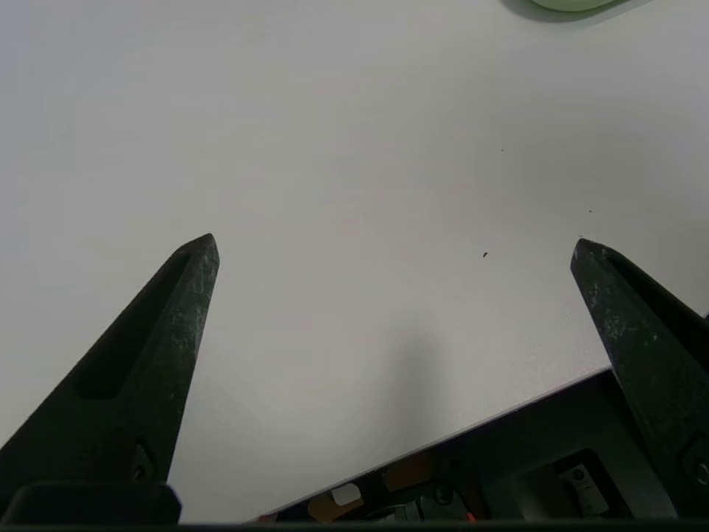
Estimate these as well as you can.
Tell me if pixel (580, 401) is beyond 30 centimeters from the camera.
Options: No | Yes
No

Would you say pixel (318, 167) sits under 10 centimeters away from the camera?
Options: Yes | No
No

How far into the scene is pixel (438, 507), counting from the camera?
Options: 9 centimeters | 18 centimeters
18 centimeters

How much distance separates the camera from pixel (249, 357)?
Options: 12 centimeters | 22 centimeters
22 centimeters

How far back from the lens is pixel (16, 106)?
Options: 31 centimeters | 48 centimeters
31 centimeters

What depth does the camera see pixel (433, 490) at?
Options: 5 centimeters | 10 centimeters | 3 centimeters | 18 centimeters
18 centimeters

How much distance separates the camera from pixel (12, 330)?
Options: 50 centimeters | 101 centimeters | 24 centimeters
24 centimeters

